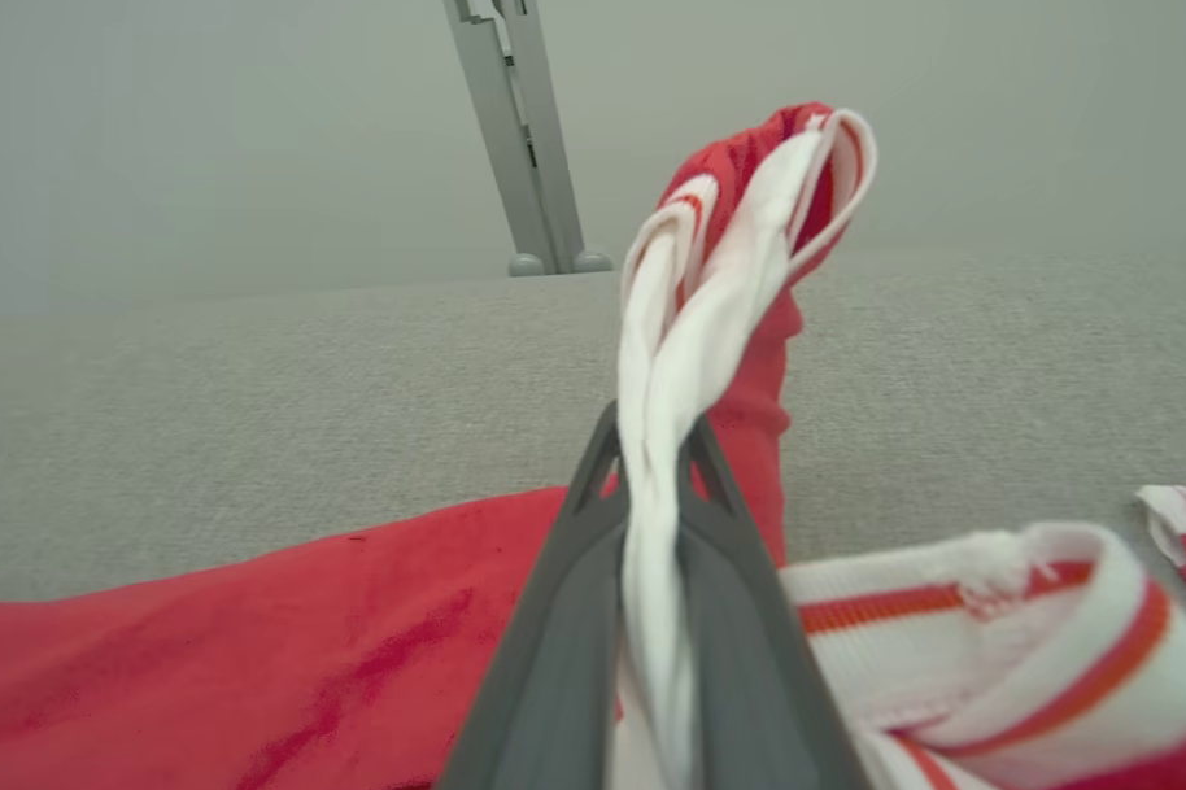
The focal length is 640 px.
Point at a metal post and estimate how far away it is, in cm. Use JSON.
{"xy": [501, 83], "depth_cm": 58.4}
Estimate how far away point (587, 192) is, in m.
0.637
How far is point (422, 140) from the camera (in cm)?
62.1
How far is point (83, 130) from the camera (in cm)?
64.1
